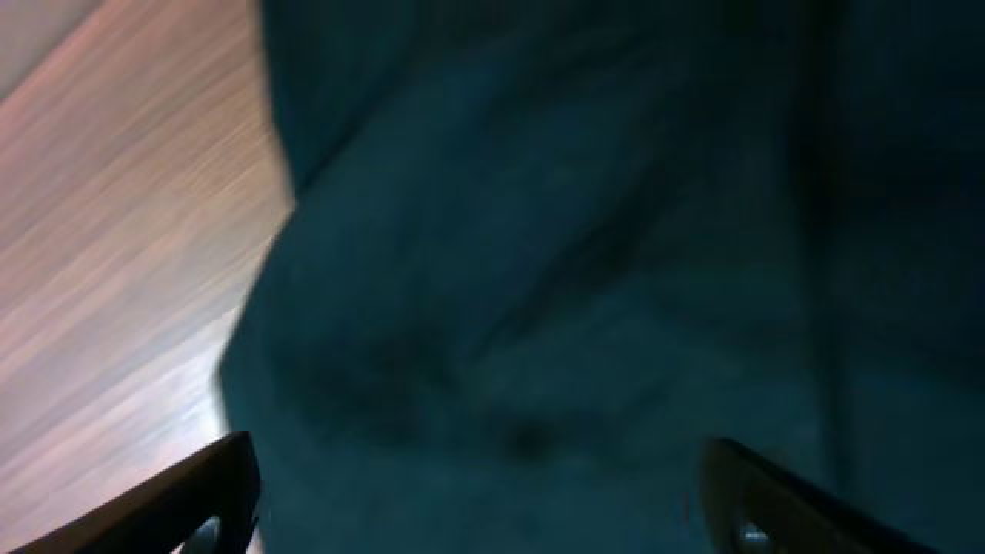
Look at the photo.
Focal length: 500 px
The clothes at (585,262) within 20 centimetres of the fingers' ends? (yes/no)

Yes.

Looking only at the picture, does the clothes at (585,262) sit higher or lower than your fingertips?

Higher.

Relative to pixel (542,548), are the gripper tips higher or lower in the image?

Higher.

